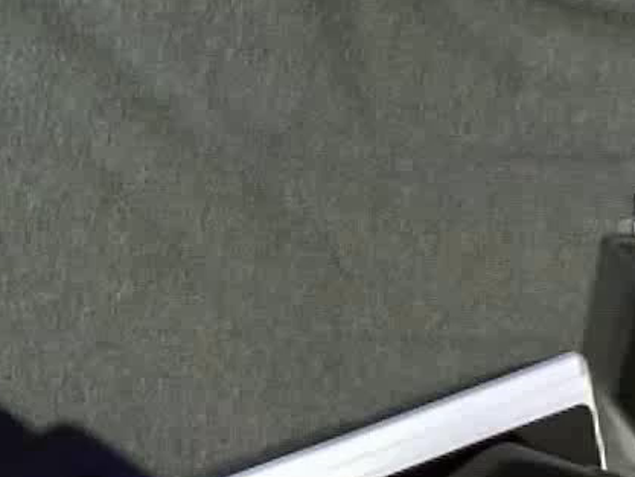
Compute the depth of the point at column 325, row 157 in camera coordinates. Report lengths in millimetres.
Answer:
487 mm
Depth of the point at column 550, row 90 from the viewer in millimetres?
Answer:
525 mm
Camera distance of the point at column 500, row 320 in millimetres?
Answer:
537 mm
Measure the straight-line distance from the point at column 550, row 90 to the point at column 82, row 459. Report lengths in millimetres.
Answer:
456 mm
